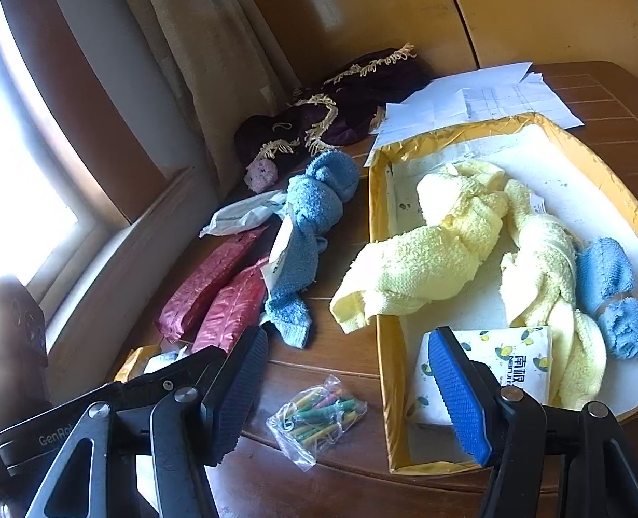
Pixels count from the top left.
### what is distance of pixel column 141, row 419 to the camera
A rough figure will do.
Somewhere near 7 cm.

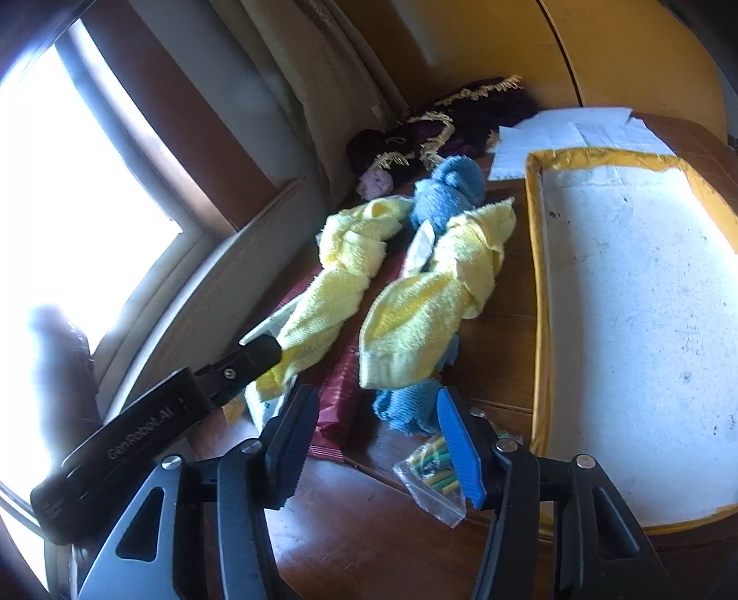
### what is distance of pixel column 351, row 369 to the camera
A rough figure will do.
Somewhere near 19 cm.

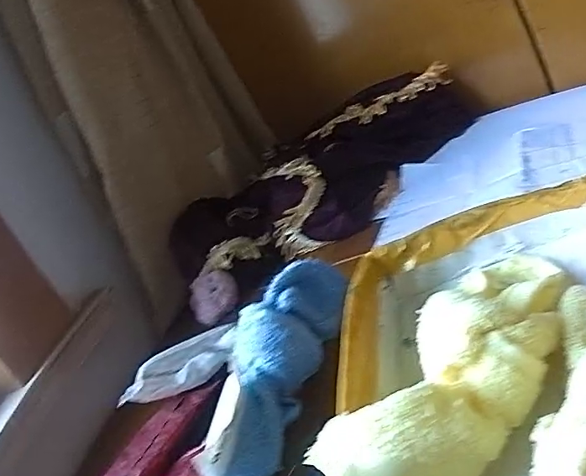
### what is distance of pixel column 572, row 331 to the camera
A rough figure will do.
Somewhere near 21 cm.

